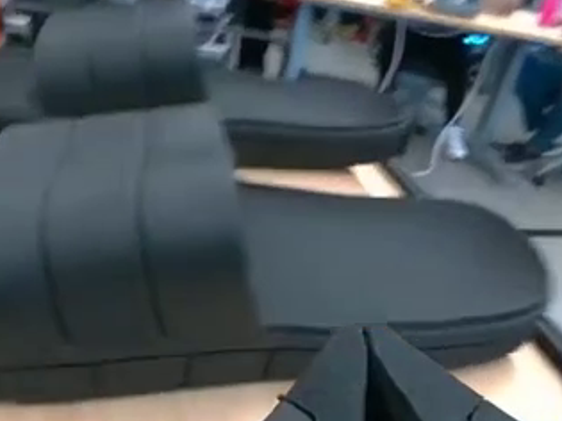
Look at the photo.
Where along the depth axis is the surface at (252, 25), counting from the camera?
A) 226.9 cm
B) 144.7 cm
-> A
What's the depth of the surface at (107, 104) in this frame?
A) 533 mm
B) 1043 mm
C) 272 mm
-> C
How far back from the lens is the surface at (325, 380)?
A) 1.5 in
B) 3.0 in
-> B
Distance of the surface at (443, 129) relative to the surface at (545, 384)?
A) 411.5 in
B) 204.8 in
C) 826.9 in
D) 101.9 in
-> D
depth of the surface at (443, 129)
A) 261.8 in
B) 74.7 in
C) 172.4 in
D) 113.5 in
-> D
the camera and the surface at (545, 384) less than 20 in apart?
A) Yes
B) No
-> A
